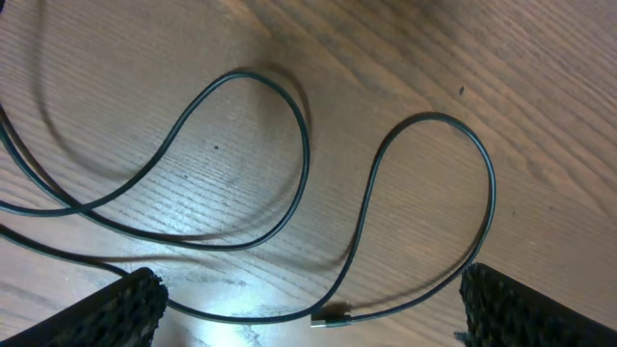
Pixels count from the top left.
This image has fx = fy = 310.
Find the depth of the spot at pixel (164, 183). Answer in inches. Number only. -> 9.1
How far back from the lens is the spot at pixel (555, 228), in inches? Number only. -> 11.4
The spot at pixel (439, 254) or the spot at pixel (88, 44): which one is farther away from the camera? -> spot at pixel (439, 254)
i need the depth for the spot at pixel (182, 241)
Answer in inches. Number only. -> 9.5
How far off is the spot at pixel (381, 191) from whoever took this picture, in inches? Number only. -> 10.1
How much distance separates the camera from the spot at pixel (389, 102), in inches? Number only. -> 9.6
